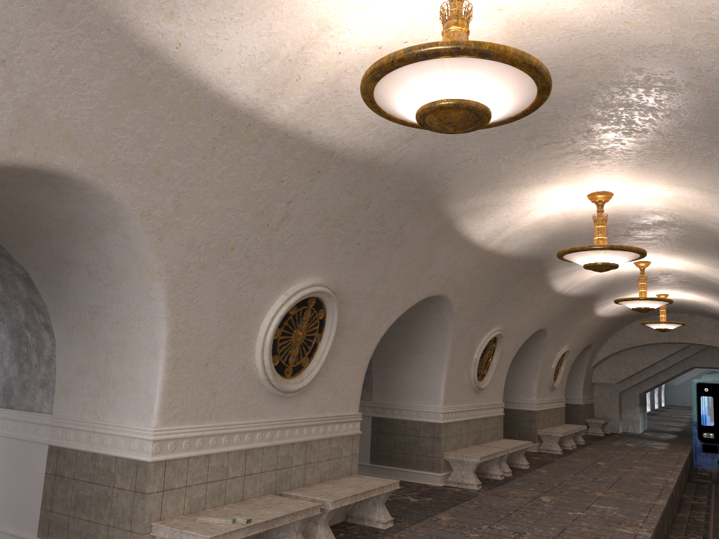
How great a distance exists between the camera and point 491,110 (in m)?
3.25

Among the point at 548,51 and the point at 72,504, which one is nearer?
the point at 548,51

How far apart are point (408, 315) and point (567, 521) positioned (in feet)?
12.1

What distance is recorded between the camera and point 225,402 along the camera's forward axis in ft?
18.5

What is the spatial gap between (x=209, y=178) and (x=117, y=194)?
0.69 metres

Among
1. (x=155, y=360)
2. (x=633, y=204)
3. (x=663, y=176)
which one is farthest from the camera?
(x=633, y=204)

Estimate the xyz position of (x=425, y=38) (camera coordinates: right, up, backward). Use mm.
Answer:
(442, 1535, -4144)

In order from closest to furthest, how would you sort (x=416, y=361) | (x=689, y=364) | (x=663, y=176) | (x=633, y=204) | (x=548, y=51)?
1. (x=548, y=51)
2. (x=663, y=176)
3. (x=633, y=204)
4. (x=416, y=361)
5. (x=689, y=364)

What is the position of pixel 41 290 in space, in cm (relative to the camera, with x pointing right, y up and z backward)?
(-280, -19, -548)

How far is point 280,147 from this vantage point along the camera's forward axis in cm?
475

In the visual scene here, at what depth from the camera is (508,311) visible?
1142cm

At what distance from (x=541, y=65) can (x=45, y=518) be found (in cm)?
534

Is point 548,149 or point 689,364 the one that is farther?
point 689,364

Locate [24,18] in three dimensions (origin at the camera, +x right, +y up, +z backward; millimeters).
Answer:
(-1633, 1223, -3034)

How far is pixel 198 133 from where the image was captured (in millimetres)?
4189

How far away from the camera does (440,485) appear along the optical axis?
9839 mm

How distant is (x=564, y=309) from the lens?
14.0 meters

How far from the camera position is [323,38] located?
394 centimetres

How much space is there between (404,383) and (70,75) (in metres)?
8.01

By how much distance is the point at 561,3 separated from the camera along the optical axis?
12.2ft

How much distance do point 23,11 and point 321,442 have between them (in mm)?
5237

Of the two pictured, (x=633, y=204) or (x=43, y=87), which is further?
(x=633, y=204)

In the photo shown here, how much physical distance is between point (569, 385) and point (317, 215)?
1714cm
